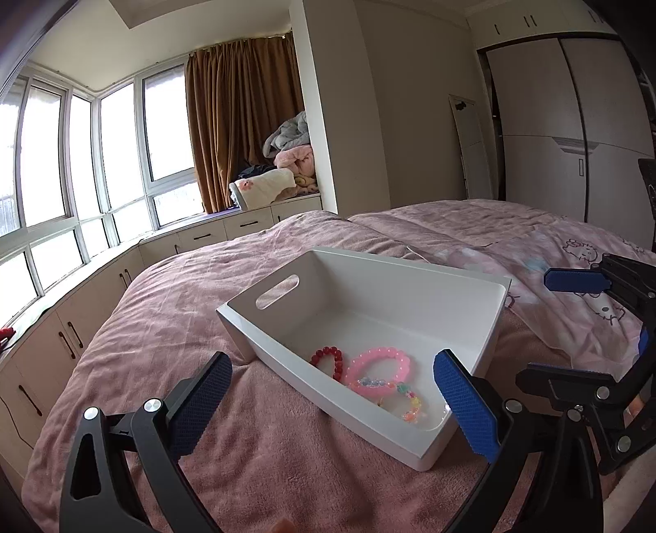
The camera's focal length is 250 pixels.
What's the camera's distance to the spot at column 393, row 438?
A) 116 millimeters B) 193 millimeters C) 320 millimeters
A) 116 millimeters
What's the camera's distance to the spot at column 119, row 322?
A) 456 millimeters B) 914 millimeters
A) 456 millimeters
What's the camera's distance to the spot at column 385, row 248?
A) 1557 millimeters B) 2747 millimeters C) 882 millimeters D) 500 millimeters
D) 500 millimeters
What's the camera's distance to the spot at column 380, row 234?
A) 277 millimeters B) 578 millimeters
B) 578 millimeters
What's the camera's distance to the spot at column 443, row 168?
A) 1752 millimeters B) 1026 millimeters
A) 1752 millimeters
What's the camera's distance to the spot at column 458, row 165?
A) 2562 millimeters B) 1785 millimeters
B) 1785 millimeters
